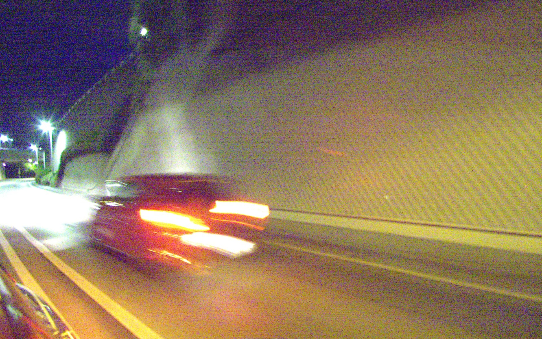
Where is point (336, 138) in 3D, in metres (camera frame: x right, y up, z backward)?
(1.51, 0.64, -6.10)

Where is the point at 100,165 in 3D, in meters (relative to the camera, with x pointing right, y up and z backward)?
(-9.96, 0.19, -16.90)

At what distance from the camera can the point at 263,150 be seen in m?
7.57

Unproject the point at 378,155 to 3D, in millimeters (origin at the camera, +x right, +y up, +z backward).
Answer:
(2200, 253, -5540)

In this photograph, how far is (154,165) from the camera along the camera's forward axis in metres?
11.7

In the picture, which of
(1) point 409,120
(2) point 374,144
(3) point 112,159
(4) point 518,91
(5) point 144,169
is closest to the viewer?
(4) point 518,91

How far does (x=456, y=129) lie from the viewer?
4.72m

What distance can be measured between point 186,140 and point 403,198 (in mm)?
7297

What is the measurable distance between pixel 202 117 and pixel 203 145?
0.90m

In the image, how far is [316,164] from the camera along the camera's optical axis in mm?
6472

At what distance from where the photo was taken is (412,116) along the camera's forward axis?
5112mm

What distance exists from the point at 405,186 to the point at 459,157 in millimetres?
962

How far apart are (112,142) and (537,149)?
1628cm

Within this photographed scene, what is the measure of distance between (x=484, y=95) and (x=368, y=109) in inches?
72.3

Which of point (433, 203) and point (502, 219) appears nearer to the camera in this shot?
point (502, 219)

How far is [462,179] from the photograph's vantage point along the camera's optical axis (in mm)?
4662

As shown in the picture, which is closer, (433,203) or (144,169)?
(433,203)

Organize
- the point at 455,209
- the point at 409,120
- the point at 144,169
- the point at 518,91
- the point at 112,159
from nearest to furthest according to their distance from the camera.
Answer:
the point at 518,91
the point at 455,209
the point at 409,120
the point at 144,169
the point at 112,159

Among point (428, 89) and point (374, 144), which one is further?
point (374, 144)

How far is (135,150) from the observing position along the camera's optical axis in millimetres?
13037

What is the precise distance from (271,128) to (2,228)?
8330mm

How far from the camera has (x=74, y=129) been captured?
83.2 feet

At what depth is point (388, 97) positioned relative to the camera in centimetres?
546
